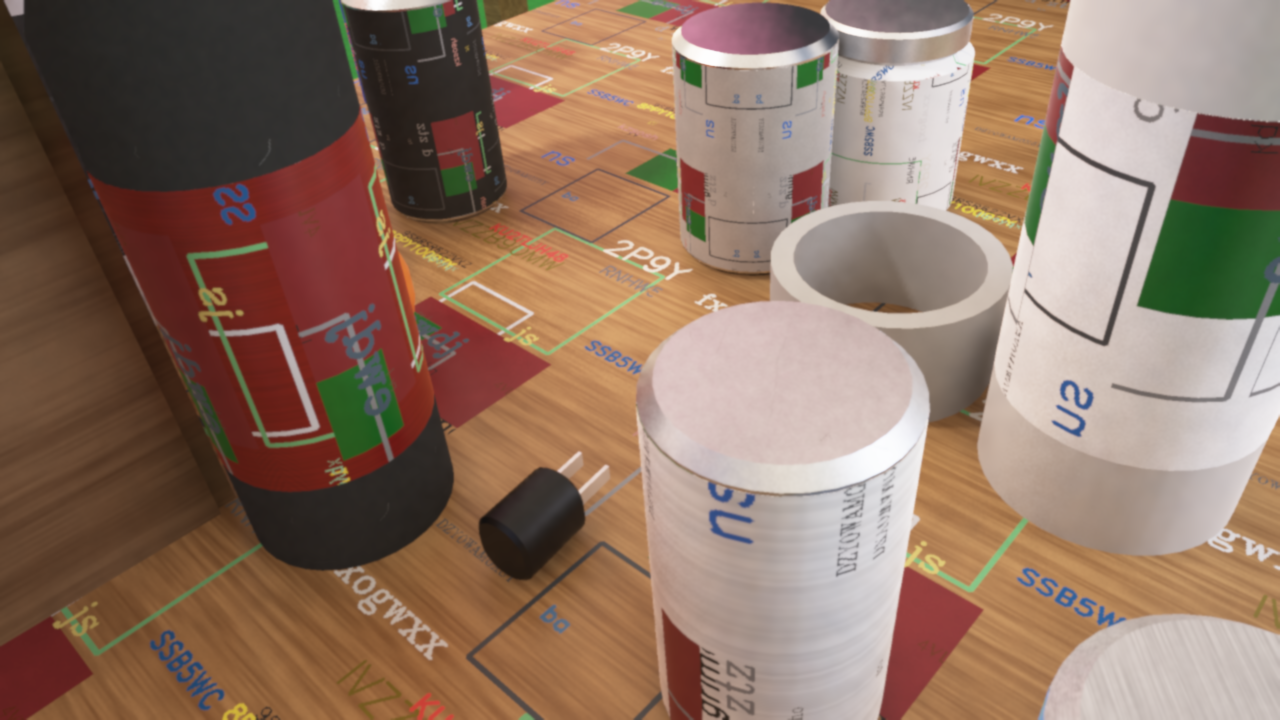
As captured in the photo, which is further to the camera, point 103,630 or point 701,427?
point 103,630

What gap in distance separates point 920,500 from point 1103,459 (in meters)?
0.07

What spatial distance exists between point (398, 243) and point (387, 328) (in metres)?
0.22

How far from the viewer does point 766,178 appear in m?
0.43

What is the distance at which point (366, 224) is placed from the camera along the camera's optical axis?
0.28 m

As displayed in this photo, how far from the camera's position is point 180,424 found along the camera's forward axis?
34.0cm

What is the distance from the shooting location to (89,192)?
28.7 cm

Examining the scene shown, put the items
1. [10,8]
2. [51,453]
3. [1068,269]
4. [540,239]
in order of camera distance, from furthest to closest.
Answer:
1. [540,239]
2. [10,8]
3. [51,453]
4. [1068,269]

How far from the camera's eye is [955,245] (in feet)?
1.32

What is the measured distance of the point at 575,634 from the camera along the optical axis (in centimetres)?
31.0

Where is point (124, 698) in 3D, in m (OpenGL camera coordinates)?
(-0.163, -0.107, -0.302)

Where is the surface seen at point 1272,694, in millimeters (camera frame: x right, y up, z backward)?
(89, -47, -135)

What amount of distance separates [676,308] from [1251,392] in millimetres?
238

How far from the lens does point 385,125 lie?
1.620ft

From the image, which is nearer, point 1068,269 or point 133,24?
point 133,24

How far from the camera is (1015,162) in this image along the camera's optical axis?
0.54 m

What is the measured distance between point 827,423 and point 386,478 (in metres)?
0.18
